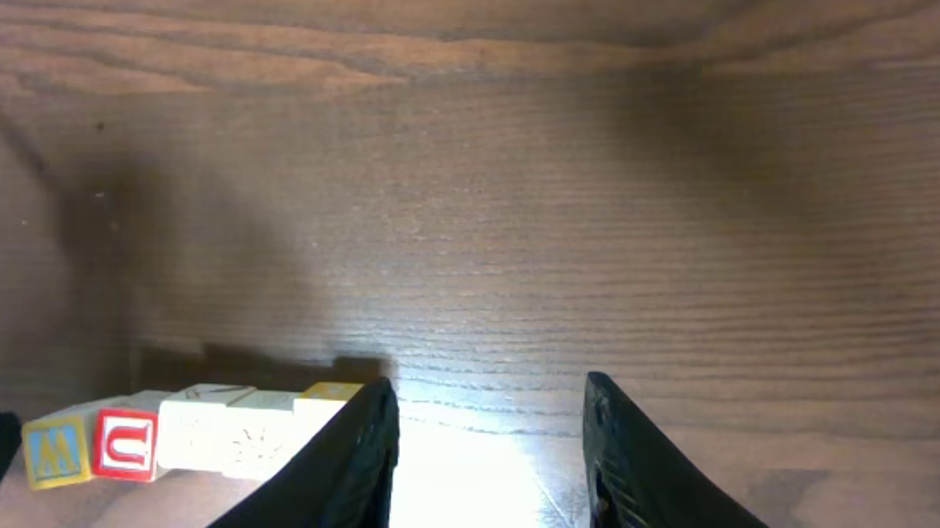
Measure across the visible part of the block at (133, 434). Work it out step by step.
Real size: about 2.8 cm
Edge pixels: (95, 432), (156, 436)
Size in pixels = sqrt((156 - 95)^2 + (436 - 432)^2) = 61 px
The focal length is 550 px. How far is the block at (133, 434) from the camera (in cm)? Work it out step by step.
Depth = focal length * real size / size in pixels = 550 * 2.8 / 61 = 25.2 cm
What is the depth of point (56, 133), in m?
0.284
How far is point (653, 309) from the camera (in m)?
0.253
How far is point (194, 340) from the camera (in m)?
0.271
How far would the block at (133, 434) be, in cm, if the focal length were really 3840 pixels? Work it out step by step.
Depth = focal length * real size / size in pixels = 3840 * 2.8 / 61 = 176.3 cm
